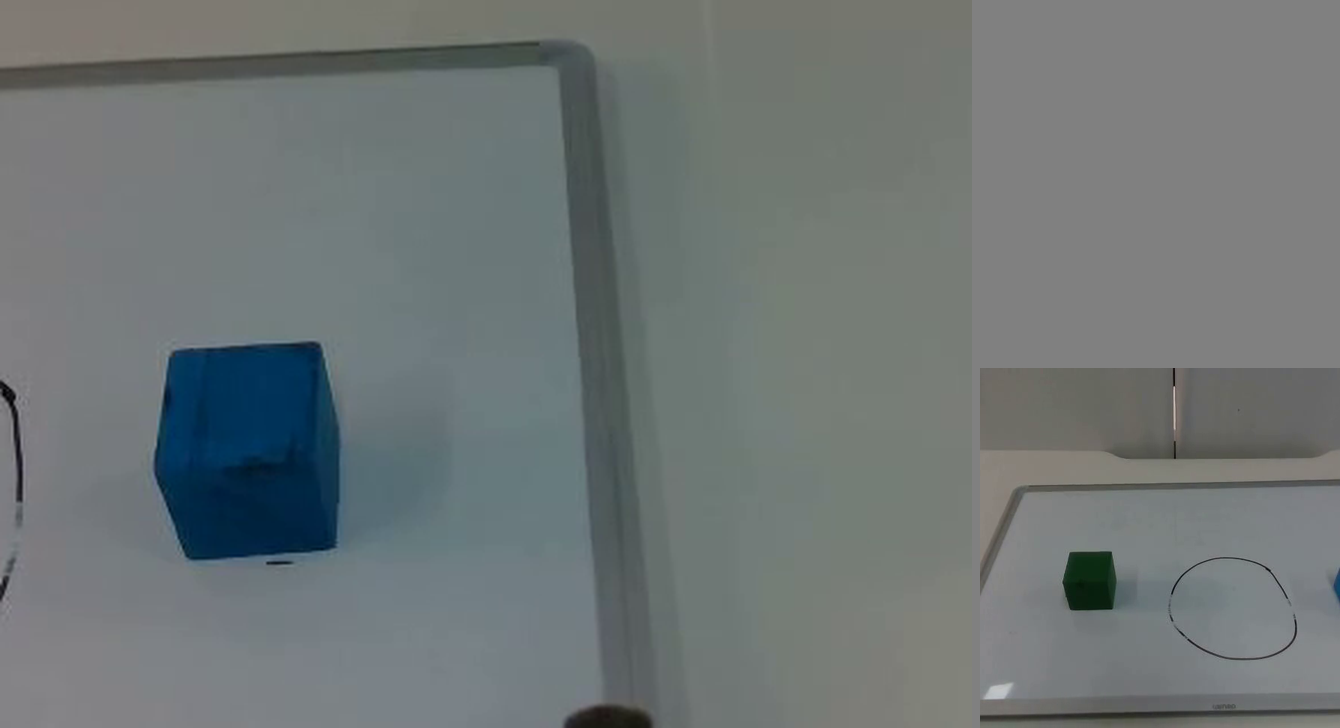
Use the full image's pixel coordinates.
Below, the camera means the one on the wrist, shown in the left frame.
1. I'd like to know the width of the blue cube at [251, 448]. Use mm. Roughly is fine. Spell it out.
fifty-seven millimetres
2. From the camera, how far is the blue cube at [251, 448]? Use mm. Roughly is fine. Spell it out.
four hundred eighteen millimetres
